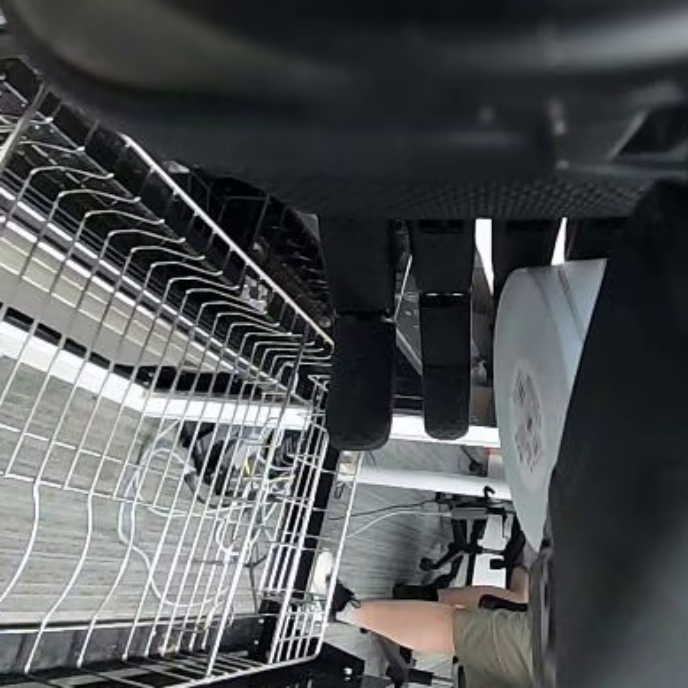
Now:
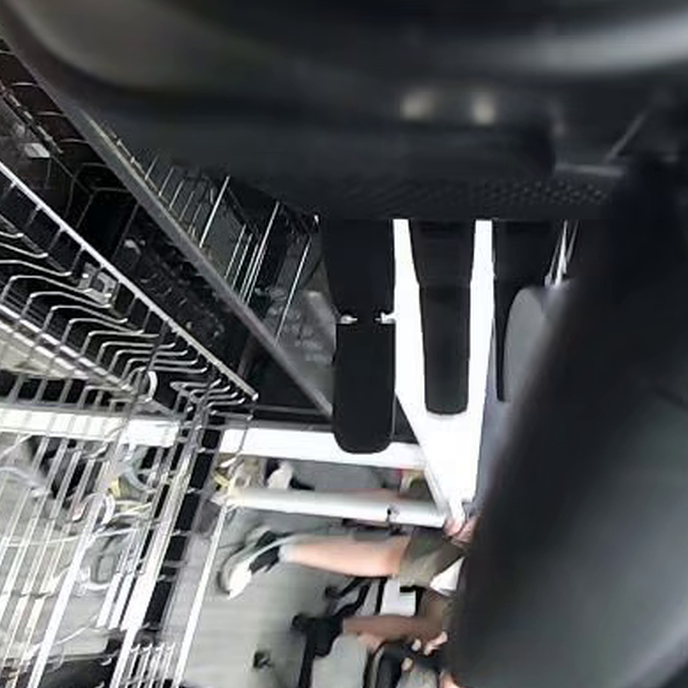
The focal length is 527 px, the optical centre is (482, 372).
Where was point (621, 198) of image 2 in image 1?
on the gripper
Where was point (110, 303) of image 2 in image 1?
[263, 308]
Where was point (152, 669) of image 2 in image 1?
[302, 629]
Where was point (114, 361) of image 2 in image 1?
[263, 359]
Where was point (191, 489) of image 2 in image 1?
[326, 469]
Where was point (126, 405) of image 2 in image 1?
[275, 397]
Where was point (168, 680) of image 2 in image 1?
[314, 638]
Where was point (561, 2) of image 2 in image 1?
on the gripper
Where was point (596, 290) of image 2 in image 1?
on the gripper
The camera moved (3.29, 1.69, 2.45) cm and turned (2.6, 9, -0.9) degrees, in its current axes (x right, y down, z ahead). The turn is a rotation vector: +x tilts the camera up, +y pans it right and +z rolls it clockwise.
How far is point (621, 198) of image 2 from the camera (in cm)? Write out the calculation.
Same point in image 1: it moves with the camera, so can't triangulate
Depth ≈ 5.0 cm
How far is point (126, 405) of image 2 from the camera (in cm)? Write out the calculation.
Same point in image 1: (275, 397)
Lens distortion: small
With the camera's turn undone = (275, 397) rotated by (-2.6, -9, 0.9) degrees = (171, 420)
Disparity in x = 171 - 126 = 45 px
Pixels from centre = 171 - 482 = -311 px
Depth = (focal length * move right - pixels from centre * move ahead) / disparity = (527 * 3.29 - (-311) * 2.45) / 45 = (1733.83 - (-761.95)) / 45 = 2495.78 / 45 = 55.5 cm
